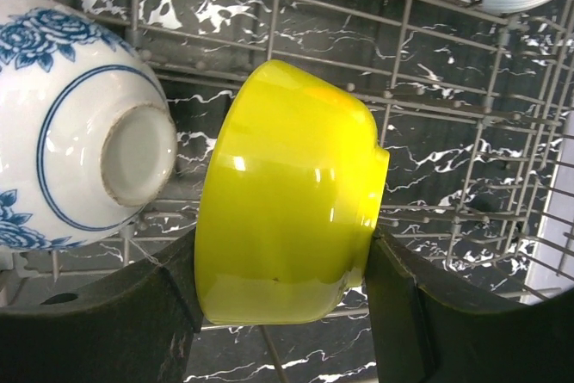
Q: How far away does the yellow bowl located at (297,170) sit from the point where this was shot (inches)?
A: 4.5
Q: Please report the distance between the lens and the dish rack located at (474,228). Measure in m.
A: 0.454
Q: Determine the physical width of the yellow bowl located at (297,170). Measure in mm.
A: 59
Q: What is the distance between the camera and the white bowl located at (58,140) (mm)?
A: 137
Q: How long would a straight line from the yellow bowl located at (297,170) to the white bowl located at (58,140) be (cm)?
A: 9.2
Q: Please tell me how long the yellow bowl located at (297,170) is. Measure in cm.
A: 8.9
